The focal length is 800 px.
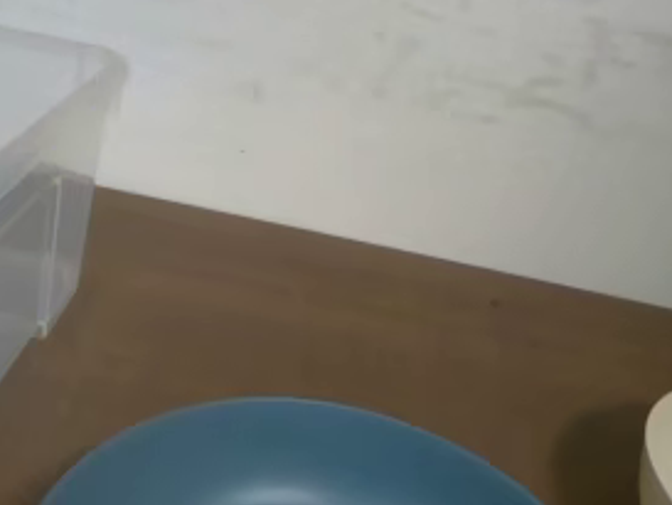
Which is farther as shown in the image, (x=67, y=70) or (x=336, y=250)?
(x=336, y=250)

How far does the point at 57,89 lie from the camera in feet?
1.394

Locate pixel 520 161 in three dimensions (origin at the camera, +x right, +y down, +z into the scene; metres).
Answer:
(0.137, -0.067, 0.616)

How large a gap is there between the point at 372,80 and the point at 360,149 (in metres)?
0.052

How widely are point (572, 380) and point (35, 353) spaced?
1.052 feet

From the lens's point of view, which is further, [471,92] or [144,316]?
[471,92]

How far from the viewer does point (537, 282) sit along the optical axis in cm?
63.7

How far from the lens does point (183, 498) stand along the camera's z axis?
0.312m

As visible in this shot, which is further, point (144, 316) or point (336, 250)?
point (336, 250)

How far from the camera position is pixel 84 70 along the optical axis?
425mm

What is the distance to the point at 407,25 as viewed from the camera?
0.580 metres

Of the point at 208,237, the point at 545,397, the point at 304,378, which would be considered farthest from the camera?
the point at 208,237

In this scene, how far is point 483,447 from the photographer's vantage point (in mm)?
420

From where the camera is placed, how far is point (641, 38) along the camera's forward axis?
1.888ft

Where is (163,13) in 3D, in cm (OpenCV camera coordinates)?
(-12.5, -17.1, 58.3)

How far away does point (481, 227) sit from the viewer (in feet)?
2.089

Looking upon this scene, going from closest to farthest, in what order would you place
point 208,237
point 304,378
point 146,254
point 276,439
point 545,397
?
point 276,439, point 304,378, point 545,397, point 146,254, point 208,237

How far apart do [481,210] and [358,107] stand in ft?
0.409

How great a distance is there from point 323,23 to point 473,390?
283 mm

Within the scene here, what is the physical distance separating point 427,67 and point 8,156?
368 mm

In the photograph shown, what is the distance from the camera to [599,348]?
555mm

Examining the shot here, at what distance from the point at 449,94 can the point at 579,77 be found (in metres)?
0.091

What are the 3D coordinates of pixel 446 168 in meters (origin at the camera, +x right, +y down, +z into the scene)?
(0.083, -0.062, 0.619)
